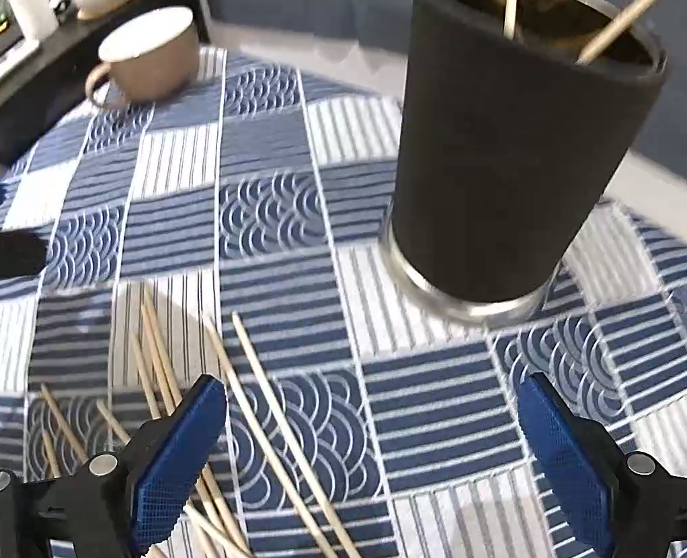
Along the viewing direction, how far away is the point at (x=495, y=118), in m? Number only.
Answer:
0.125
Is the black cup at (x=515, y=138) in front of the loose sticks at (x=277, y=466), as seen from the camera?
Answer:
yes
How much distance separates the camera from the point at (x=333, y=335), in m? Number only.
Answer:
0.229
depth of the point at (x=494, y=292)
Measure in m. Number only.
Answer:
0.211
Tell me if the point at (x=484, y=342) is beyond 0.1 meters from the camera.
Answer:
yes
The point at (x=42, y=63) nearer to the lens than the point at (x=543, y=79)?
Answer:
no
